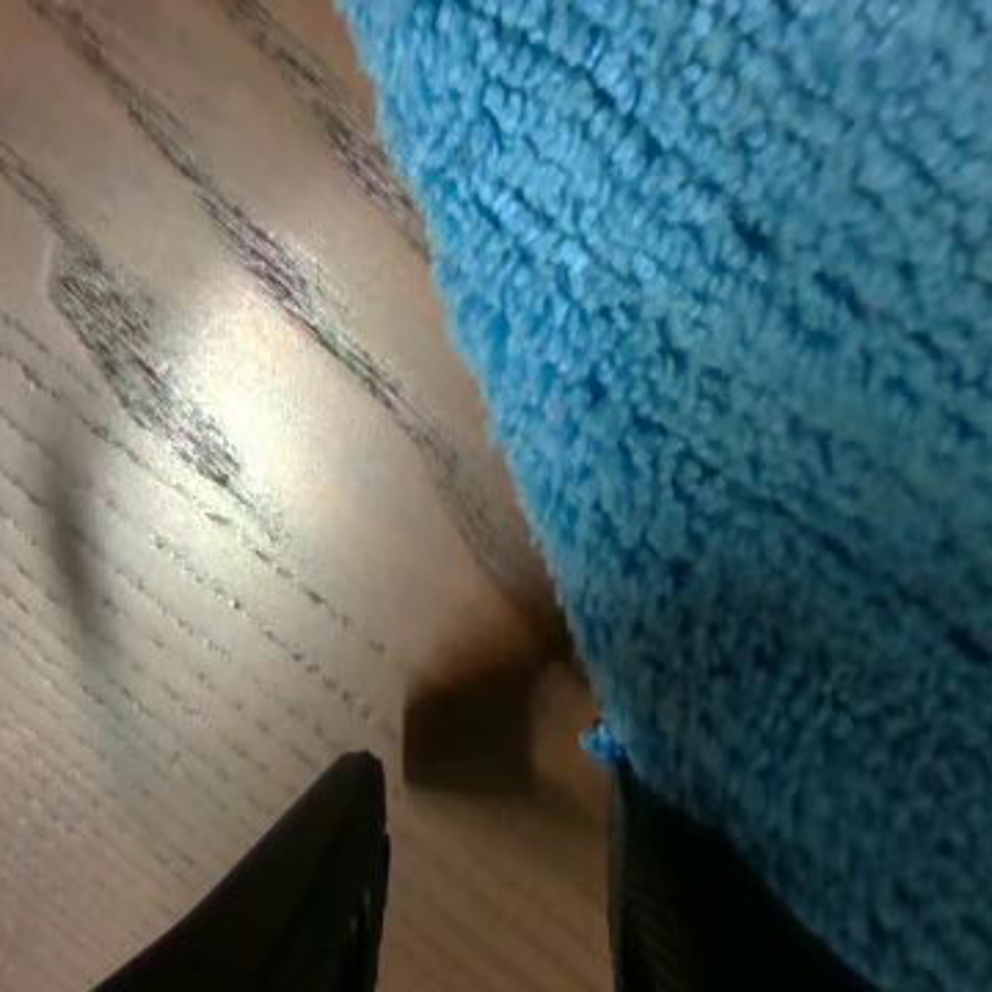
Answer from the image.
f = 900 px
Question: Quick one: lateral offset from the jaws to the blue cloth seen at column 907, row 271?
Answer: right 1.2in

